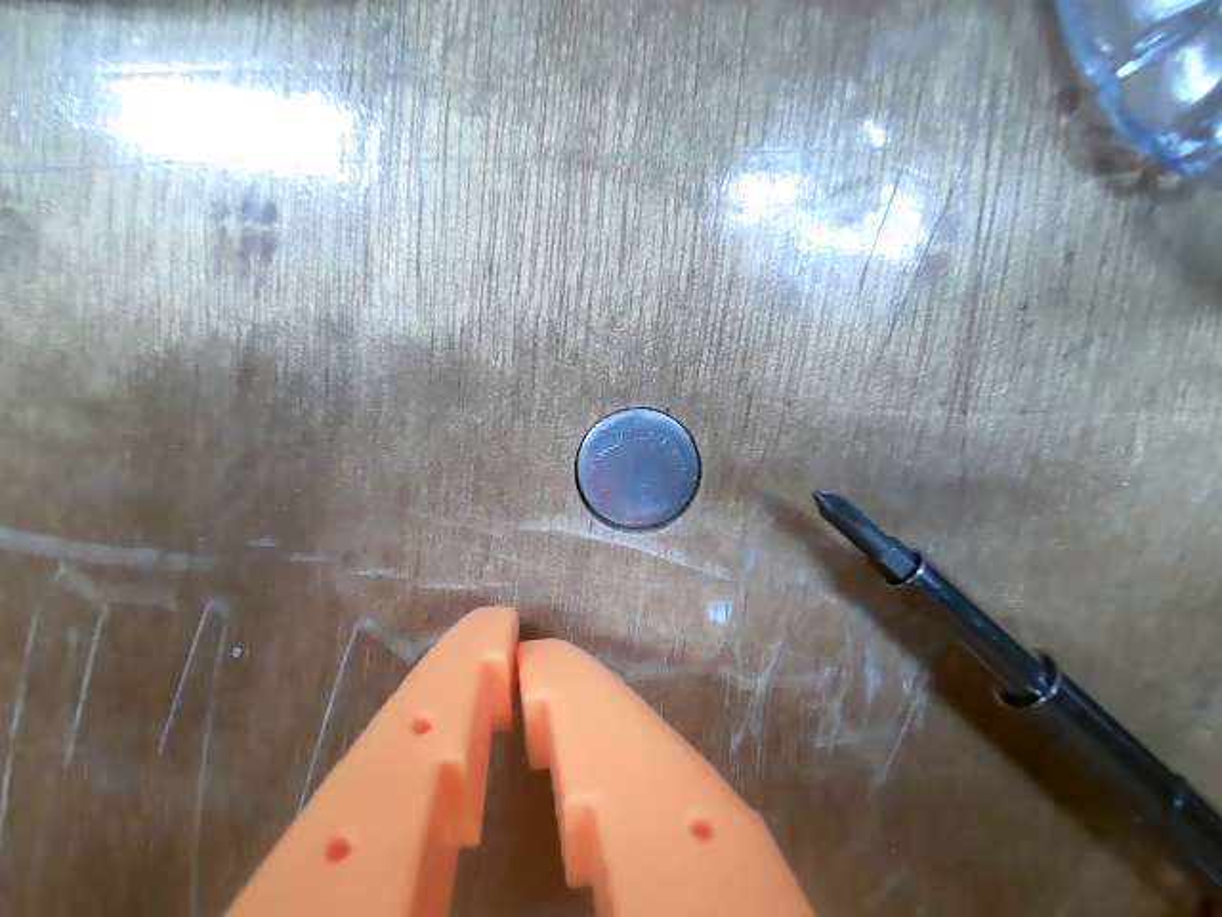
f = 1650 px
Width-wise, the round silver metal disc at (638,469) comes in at 1.2 cm.
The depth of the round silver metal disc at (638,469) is 15.8 cm.
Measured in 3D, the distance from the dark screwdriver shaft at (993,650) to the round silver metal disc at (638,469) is 3.8 cm.
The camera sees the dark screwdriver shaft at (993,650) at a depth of 15.6 cm.
